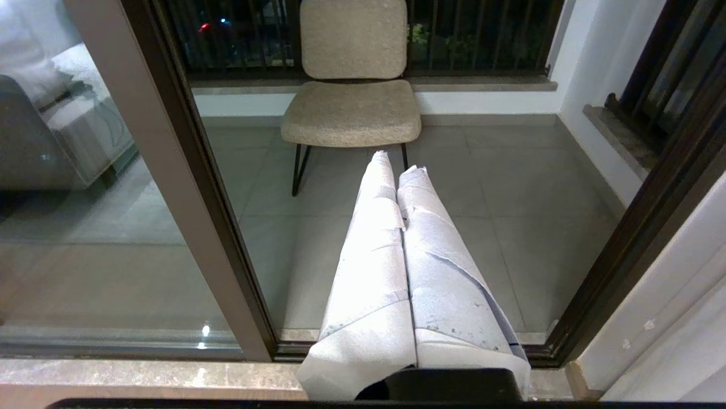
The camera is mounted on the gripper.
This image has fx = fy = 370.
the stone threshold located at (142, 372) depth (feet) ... 3.8
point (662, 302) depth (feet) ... 2.3
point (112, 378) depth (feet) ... 3.8
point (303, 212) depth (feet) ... 5.8
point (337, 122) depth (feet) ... 5.3
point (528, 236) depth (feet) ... 5.3
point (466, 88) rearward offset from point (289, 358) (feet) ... 3.0
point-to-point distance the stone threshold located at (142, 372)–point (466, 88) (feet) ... 6.8
